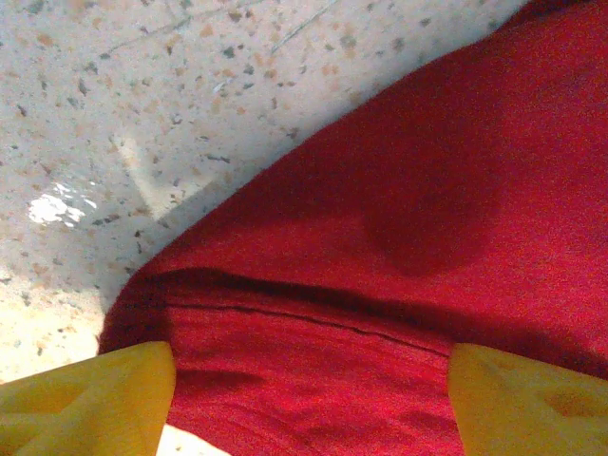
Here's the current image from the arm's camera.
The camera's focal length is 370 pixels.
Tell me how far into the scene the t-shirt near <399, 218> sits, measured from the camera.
It's roughly 10.3 centimetres from the lens.
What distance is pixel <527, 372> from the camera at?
It's roughly 7.3 centimetres from the lens.
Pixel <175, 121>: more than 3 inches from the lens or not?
yes
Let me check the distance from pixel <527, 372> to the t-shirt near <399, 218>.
Roughly 4.7 centimetres.
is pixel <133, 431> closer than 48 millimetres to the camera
no
